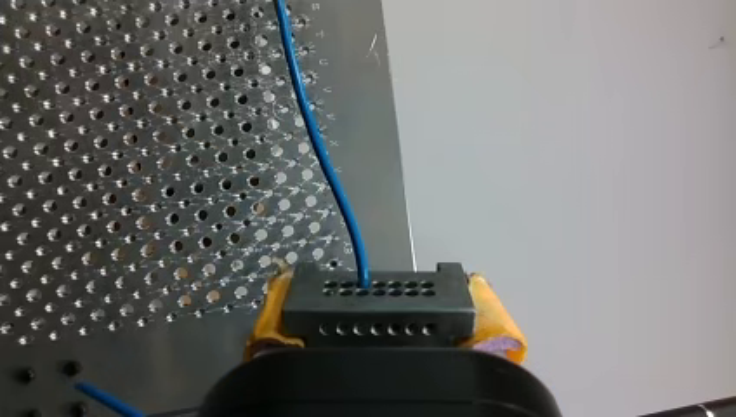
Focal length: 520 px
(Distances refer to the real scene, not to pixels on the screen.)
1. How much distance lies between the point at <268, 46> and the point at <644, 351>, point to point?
402 millimeters
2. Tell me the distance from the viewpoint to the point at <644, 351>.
456 millimeters
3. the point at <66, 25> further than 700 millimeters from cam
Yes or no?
no
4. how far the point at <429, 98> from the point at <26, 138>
291 millimeters
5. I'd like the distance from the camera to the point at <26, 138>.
366 millimeters
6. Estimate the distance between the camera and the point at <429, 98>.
406 millimeters
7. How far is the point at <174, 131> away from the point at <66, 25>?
101 millimeters
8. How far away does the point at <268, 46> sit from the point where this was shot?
381 millimeters
